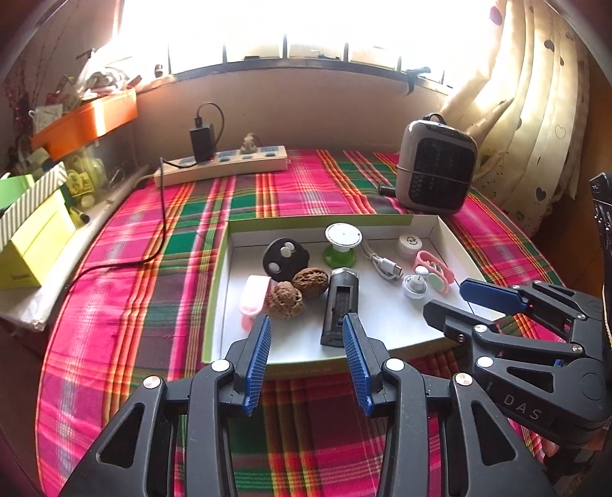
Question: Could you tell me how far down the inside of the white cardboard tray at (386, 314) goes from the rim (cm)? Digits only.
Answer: 3.4

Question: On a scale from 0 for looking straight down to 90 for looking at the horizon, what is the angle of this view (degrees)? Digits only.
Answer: 48

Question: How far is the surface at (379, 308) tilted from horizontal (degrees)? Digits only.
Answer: 1

